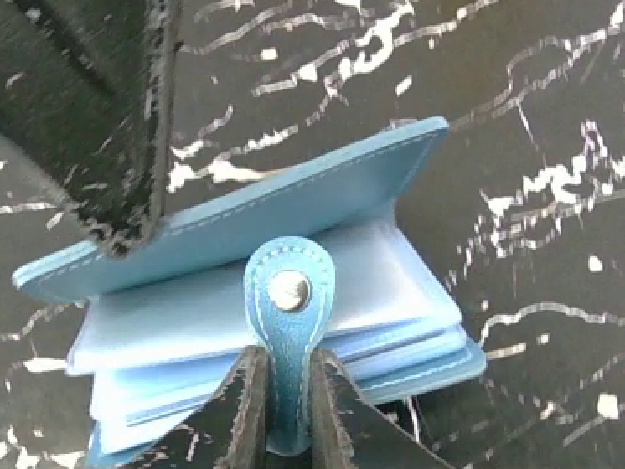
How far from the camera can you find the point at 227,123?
0.861ft

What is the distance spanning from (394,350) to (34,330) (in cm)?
12.7

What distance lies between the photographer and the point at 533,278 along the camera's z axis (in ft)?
0.70

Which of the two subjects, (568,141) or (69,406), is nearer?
(69,406)

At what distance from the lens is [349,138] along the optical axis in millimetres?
254

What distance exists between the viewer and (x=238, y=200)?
0.480 ft

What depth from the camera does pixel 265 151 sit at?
253 mm

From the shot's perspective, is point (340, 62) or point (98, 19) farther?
point (340, 62)

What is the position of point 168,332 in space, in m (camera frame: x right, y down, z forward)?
(-0.034, 0.023, 0.151)

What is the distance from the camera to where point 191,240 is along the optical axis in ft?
0.49

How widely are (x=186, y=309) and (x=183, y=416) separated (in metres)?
0.03

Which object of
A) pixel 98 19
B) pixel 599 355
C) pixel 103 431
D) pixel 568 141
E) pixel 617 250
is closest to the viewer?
pixel 98 19

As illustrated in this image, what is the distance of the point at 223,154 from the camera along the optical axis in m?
0.25

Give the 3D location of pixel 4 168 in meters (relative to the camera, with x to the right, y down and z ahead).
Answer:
(-0.122, -0.026, 0.258)

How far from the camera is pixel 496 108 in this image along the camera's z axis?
0.26 meters

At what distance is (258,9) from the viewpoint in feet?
0.99

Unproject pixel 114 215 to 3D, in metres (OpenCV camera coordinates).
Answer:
(-0.040, -0.004, 0.133)

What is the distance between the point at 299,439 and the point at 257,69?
175 mm

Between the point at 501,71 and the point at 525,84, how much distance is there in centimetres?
1.1

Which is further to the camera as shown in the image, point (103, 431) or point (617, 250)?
point (617, 250)

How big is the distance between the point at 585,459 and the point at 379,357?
0.240ft

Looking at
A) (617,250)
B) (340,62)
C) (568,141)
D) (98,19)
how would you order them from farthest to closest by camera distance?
(340,62), (568,141), (617,250), (98,19)

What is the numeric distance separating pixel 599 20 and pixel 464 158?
9.6 centimetres
